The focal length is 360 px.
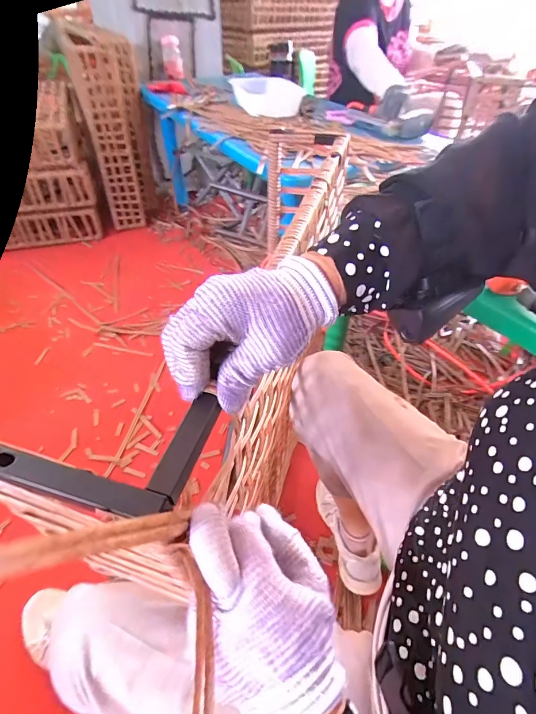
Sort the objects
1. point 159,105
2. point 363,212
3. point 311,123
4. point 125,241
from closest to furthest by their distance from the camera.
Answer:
1. point 363,212
2. point 311,123
3. point 159,105
4. point 125,241

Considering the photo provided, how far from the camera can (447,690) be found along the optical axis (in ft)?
0.53

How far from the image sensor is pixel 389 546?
433mm

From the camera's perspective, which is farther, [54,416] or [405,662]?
[54,416]

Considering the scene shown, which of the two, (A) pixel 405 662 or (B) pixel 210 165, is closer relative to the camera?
(A) pixel 405 662

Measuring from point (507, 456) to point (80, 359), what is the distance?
1133 millimetres

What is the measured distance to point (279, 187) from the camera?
0.66 m

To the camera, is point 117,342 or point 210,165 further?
point 210,165

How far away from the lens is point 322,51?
1775 mm

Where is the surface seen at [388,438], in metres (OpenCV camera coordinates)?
(0.158, 0.107, 0.472)

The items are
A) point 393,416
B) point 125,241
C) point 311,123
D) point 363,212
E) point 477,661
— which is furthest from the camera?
point 125,241

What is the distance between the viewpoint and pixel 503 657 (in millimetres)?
144

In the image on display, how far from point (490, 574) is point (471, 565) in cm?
1.1

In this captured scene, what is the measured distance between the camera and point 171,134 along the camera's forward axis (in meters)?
1.46

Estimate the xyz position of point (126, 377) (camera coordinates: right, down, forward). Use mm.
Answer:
(-408, 61, 1038)

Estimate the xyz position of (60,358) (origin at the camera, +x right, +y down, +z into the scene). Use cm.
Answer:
(-62.5, 0.4, 108.4)

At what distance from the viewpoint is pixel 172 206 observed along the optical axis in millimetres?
1706

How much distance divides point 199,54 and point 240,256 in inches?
39.93

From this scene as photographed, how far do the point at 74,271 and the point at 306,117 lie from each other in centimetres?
99.7

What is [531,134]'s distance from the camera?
0.757 feet

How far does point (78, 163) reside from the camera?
4.534 ft

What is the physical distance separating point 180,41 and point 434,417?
1735 millimetres

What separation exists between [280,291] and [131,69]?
1677mm
